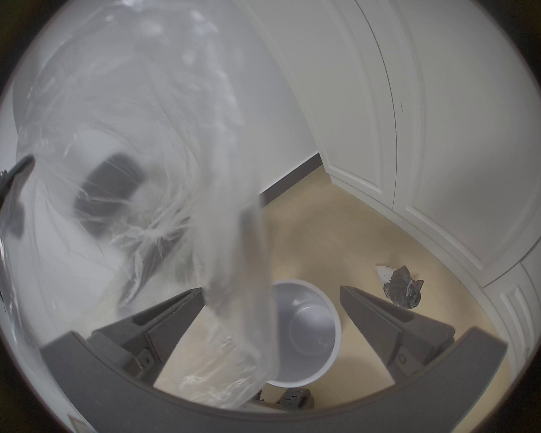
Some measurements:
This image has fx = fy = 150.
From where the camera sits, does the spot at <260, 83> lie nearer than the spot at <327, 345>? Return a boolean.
False
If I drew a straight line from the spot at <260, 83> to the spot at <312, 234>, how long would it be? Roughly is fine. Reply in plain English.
roughly 77 cm
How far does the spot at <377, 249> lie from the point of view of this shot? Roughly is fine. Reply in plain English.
45 cm, roughly.
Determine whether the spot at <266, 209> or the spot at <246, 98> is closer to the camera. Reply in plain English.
the spot at <246, 98>
